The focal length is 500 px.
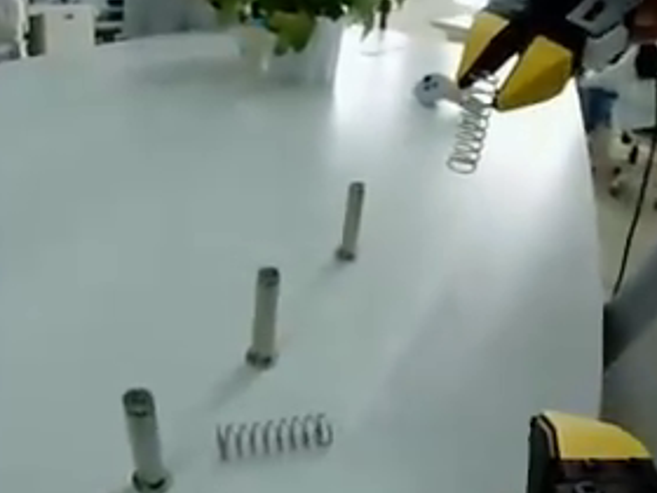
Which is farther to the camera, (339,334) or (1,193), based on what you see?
(1,193)

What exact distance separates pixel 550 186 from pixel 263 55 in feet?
1.912

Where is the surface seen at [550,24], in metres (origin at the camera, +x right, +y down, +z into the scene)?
(0.119, -0.109, 0.221)

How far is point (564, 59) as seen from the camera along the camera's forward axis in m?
0.206

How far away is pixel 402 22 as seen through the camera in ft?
15.721

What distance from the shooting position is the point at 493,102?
0.210 metres

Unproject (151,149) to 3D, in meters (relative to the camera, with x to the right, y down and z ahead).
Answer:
(-0.199, -0.108, 0.525)

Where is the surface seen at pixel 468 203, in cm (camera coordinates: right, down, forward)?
(14.0, -4.1, 48.3)

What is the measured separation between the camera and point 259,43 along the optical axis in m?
0.875

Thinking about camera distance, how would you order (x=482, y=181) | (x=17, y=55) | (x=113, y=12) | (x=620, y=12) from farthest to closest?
(x=113, y=12)
(x=17, y=55)
(x=482, y=181)
(x=620, y=12)

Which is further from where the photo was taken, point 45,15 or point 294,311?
point 45,15

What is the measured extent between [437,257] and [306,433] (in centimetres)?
20.1

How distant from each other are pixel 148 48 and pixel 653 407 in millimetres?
1274

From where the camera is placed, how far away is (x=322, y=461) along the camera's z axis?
0.709 ft

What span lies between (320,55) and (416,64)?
1.560 ft

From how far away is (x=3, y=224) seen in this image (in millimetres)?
346

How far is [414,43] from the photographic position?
164.5 cm

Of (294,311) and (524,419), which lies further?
(294,311)

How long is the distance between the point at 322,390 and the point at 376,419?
0.107 ft

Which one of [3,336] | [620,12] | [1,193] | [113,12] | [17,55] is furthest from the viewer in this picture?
[113,12]

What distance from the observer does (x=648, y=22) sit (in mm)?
250

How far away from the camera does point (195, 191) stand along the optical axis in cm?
44.1

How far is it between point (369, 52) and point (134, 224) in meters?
1.116
